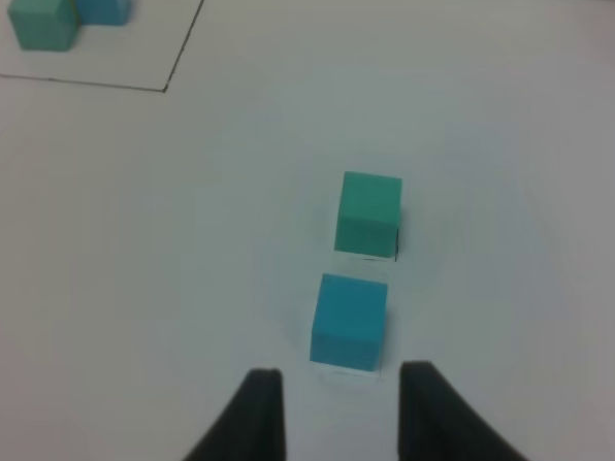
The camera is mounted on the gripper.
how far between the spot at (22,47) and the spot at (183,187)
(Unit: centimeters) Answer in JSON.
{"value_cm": 23.2}
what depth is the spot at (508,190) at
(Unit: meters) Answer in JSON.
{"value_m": 0.489}
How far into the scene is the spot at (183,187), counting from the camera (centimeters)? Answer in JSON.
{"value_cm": 47.8}
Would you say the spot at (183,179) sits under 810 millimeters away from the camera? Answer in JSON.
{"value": true}
